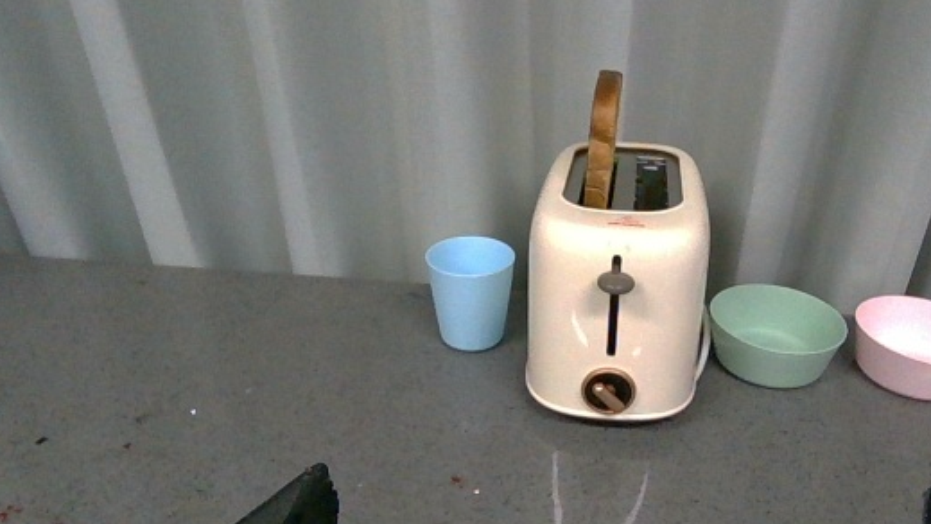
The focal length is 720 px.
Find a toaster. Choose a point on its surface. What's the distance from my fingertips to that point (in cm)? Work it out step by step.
Where the fingertips would meet: pixel (627, 491), depth ≈ 10.2 cm
Toaster: pixel (619, 331), depth ≈ 49.5 cm
Ahead = object depth − fingertip depth = 49.5 − 10.2 = 39.3 cm
Right of the fingertips ≈ 2.9 cm
Down from the fingertips ≈ -2.8 cm
Straight-line distance = √(ahead² + right² + down²) = √(39.3² + 2.9² + (-2.8)²) = 39.5 cm
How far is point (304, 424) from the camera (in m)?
0.551
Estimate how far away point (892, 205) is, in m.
0.645
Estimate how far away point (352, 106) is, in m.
0.683
